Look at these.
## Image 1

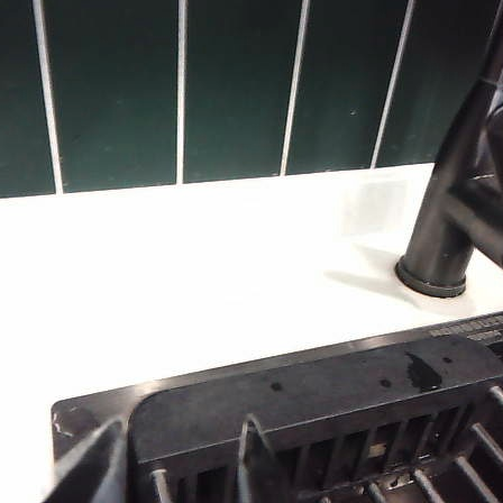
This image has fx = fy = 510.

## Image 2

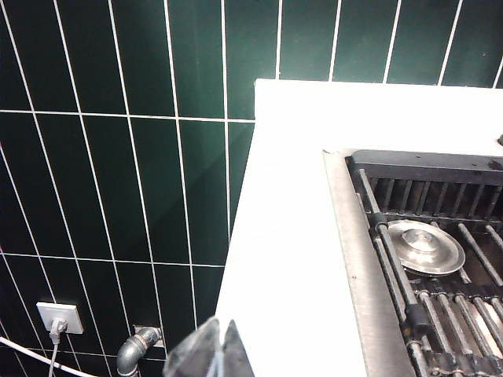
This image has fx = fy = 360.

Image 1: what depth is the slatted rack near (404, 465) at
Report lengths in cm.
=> 30.5 cm
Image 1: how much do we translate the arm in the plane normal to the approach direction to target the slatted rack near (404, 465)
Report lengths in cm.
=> right 10.9 cm, then down 18.8 cm
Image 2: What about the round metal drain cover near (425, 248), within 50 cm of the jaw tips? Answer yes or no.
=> yes
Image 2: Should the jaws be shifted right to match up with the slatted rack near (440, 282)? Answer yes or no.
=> yes
